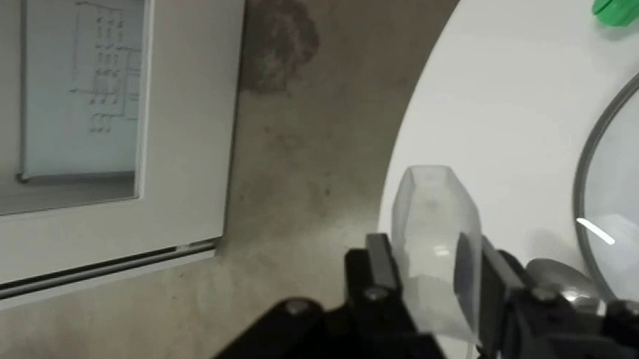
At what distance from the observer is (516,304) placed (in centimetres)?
12.8

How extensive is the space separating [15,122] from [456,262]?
1.553 m

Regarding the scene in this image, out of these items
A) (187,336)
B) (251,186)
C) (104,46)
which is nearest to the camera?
(104,46)

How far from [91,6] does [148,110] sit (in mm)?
305

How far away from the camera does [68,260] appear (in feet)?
4.846

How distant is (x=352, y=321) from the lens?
0.395 ft

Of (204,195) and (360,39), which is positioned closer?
(360,39)

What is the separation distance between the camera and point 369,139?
140.5 centimetres

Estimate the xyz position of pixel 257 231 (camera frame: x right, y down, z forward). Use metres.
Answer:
(-0.202, 0.170, 1.731)

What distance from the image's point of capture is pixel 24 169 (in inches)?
58.67

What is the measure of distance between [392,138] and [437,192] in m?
1.201

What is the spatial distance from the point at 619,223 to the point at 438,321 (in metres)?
0.309

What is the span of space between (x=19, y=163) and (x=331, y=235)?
0.884 m

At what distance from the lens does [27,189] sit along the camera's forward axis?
1.514 m

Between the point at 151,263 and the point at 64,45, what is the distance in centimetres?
69.7

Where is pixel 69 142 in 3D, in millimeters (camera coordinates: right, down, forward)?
(-722, -106, 1554)

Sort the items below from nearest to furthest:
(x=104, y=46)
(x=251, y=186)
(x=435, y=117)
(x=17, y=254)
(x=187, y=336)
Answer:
(x=435, y=117), (x=17, y=254), (x=104, y=46), (x=251, y=186), (x=187, y=336)

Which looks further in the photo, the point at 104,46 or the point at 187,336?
the point at 187,336

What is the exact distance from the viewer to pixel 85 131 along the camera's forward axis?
157.7 centimetres

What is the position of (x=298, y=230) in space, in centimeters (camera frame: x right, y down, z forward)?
(-6.5, 15.6, 160.8)

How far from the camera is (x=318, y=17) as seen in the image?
1469 mm

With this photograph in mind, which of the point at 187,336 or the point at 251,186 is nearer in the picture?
the point at 251,186

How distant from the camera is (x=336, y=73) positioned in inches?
57.06
